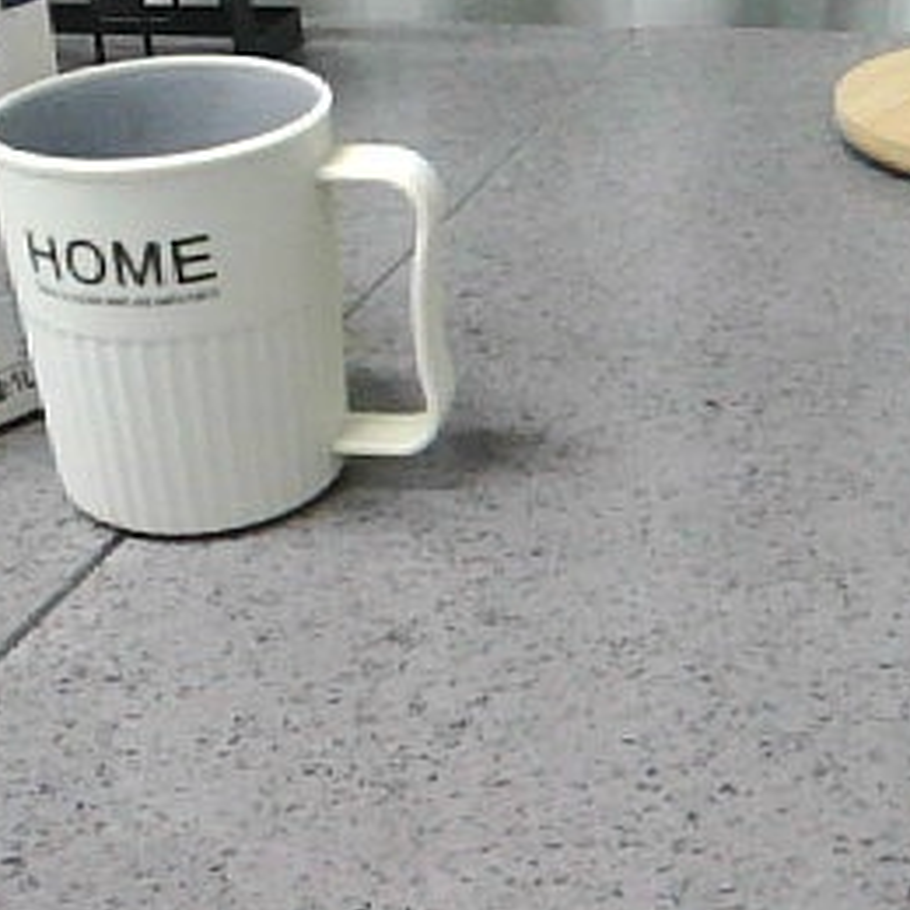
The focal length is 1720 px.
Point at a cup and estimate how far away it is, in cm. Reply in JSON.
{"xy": [162, 183], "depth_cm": 36.9}
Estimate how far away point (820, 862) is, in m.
0.314
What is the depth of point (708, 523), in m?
0.415
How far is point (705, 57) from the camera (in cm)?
72.9
